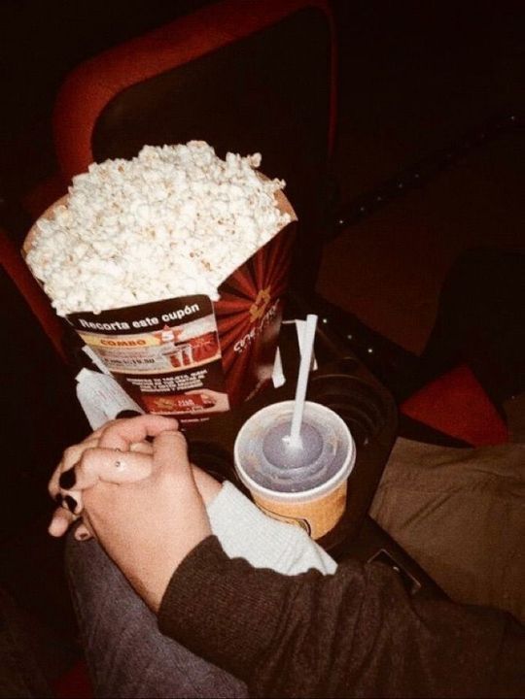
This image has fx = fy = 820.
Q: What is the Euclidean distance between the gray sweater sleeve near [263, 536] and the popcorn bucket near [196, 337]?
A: around 6.7 in
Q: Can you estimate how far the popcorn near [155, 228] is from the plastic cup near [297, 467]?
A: around 8.7 in
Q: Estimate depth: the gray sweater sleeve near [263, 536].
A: around 26.2 in
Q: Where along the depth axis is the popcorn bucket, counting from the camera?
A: around 25.4 in
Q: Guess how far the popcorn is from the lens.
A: around 24.5 in
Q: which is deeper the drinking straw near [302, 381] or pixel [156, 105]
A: pixel [156, 105]
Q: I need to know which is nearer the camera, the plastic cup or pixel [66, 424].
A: the plastic cup
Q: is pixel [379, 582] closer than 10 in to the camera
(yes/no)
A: no
